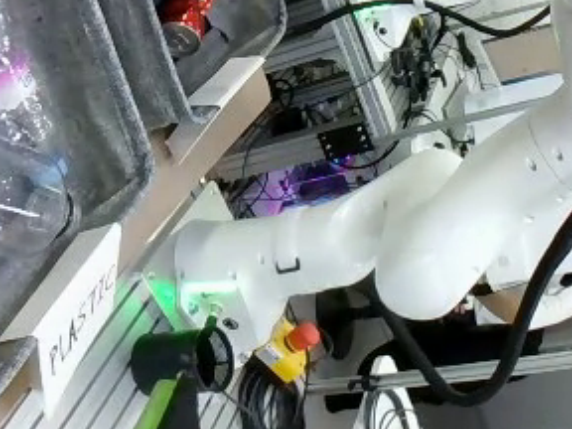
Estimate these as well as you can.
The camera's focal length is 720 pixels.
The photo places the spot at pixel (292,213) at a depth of 950 millimeters.
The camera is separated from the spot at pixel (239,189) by 2509 millimeters.
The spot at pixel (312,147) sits 2345 millimeters from the camera.
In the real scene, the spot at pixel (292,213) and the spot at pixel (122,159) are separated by 384 millimeters, point to point.
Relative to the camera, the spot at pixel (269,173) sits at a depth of 2491 millimeters.
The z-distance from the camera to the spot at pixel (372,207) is 883 millimeters.
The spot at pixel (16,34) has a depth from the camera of 546 millimeters.
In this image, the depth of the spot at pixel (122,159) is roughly 599 millimeters.
